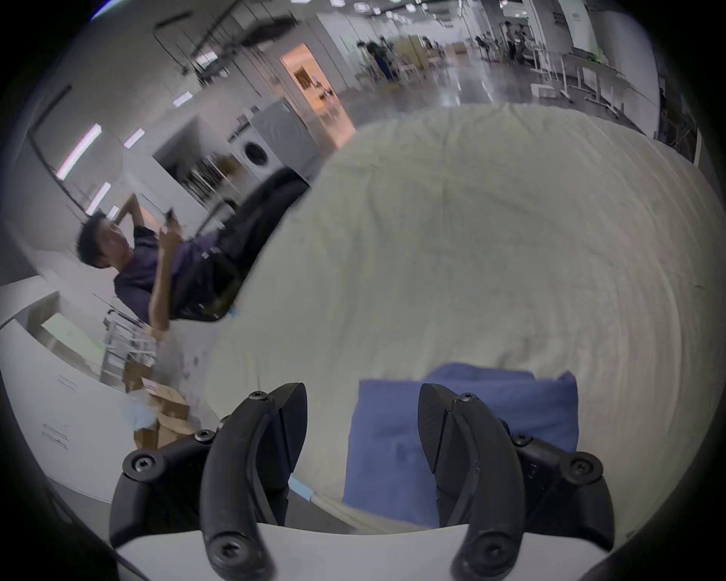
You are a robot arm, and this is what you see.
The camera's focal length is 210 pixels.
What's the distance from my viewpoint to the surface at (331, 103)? 174.9 inches
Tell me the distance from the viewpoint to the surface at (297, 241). 19.3 inches
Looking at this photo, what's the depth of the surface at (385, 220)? 15.4 inches
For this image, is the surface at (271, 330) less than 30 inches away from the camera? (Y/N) Y
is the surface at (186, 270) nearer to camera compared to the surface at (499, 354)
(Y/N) N
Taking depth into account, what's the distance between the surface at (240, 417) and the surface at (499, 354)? 9.7 inches
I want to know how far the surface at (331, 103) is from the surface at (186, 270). 251.8 inches
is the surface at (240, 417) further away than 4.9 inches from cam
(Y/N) N
